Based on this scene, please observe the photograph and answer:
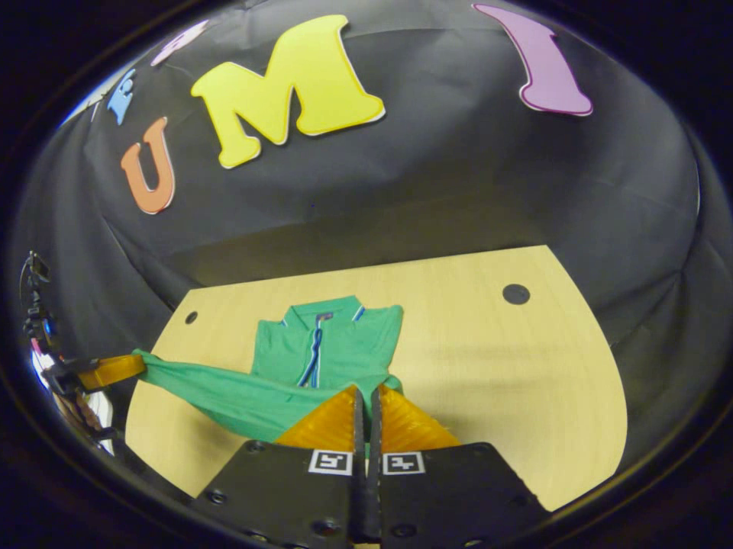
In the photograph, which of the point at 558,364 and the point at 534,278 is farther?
the point at 534,278

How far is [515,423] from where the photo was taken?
0.222m

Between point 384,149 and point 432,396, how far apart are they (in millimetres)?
427

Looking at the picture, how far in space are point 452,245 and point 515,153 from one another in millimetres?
264

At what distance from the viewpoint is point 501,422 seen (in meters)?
0.233

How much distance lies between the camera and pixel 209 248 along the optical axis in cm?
55.5

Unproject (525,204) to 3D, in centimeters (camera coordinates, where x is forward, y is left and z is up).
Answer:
(37.6, -30.1, 15.3)

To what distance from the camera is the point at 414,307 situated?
448 millimetres

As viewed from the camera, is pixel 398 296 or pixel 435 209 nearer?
pixel 435 209

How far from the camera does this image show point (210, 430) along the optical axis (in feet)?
0.962

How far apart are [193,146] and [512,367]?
0.765 metres

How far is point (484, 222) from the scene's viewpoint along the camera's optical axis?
0.434 metres

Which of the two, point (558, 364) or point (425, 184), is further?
point (425, 184)

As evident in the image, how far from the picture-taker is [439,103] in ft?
0.849

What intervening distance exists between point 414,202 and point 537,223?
0.274m

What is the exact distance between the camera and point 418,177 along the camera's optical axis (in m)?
0.367

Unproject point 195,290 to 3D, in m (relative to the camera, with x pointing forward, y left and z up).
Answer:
(0.723, 0.619, -0.062)

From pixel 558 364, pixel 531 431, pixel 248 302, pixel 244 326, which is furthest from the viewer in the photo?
pixel 248 302

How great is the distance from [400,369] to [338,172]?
0.378 meters

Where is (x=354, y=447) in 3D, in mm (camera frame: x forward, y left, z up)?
(71, 5, -75)

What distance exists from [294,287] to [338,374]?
300 millimetres

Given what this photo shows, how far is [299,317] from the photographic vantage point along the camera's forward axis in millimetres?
494

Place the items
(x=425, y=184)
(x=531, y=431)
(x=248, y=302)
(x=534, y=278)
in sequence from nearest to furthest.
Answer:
(x=531, y=431) → (x=425, y=184) → (x=534, y=278) → (x=248, y=302)
